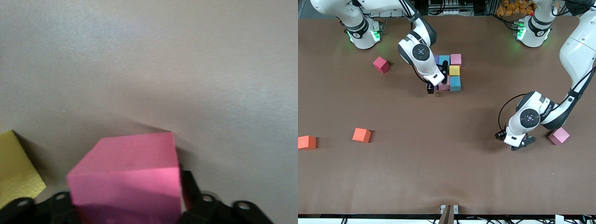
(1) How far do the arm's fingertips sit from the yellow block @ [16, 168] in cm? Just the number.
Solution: 10.3
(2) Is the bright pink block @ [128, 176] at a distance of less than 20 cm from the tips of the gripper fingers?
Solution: Yes
